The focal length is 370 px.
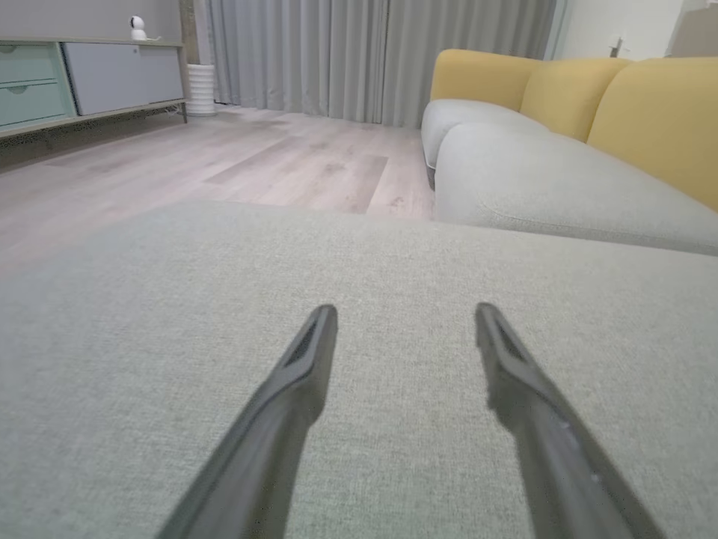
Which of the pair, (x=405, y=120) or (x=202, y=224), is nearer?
(x=202, y=224)

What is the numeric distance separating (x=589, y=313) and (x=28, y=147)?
8.505 ft

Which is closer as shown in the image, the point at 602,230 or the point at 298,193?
the point at 602,230

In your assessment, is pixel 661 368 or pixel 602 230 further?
pixel 602 230

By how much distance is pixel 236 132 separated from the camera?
260.9 centimetres

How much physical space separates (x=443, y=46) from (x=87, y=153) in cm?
274.3

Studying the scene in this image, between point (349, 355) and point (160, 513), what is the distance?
4.40 inches

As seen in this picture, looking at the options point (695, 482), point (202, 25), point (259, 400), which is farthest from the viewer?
point (202, 25)

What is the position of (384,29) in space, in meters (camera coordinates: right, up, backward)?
(0.223, 2.050, -3.163)

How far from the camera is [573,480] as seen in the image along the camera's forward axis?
55 mm

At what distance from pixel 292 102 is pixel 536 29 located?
2.246 metres

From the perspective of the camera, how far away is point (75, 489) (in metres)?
0.158

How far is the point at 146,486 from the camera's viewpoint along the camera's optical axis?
158mm

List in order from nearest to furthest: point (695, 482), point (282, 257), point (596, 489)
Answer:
point (596, 489), point (695, 482), point (282, 257)

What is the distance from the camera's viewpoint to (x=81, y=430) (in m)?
0.180

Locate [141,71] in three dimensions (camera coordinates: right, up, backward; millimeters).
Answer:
(-1245, 1141, -2261)

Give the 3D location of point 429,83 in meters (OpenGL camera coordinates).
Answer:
(0.637, 1.673, -3.284)

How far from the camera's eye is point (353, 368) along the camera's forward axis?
0.210 metres

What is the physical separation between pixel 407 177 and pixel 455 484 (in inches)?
75.02

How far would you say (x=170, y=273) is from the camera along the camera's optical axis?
30.0 centimetres

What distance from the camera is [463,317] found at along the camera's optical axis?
9.84 inches

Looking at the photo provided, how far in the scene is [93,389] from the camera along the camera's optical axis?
0.201 metres

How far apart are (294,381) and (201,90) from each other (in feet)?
11.176
